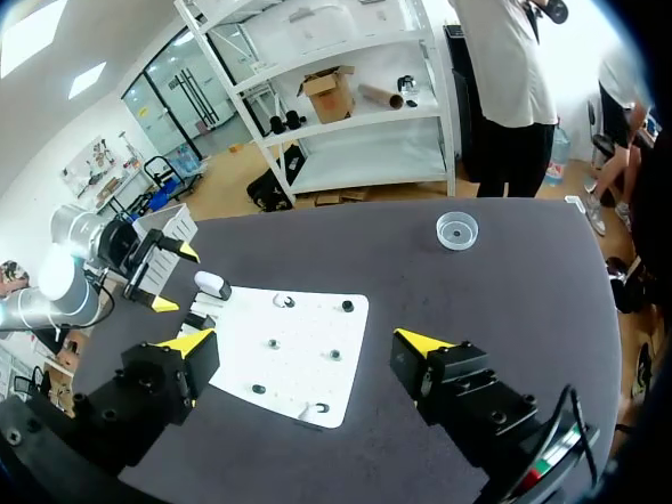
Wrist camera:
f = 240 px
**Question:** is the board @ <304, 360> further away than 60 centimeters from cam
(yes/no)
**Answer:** no

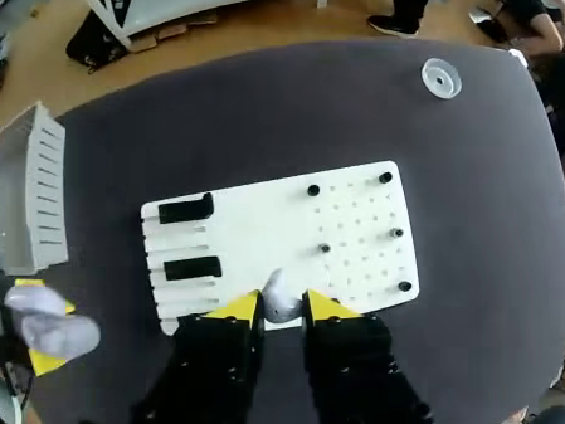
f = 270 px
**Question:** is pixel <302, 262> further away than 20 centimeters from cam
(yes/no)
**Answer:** yes

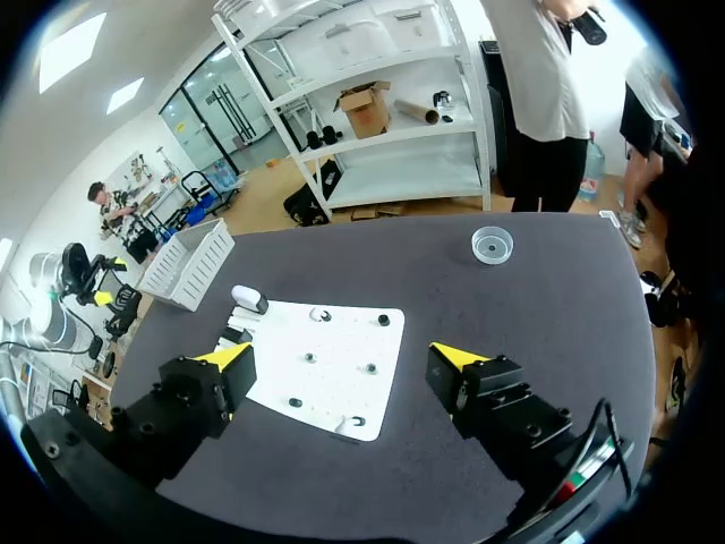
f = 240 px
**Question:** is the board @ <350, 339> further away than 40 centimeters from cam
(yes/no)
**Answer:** no

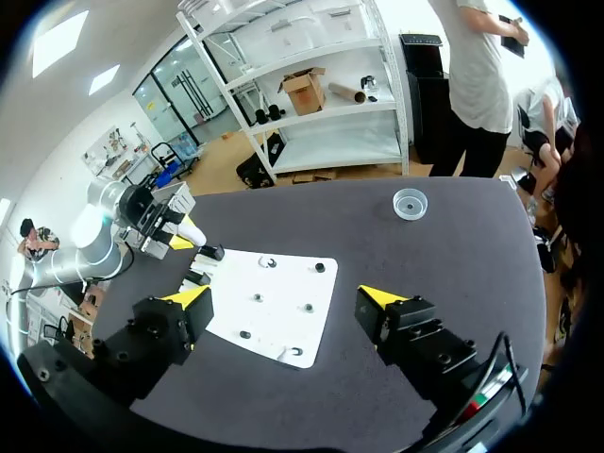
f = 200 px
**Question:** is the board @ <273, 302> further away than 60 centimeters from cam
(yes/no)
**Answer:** no

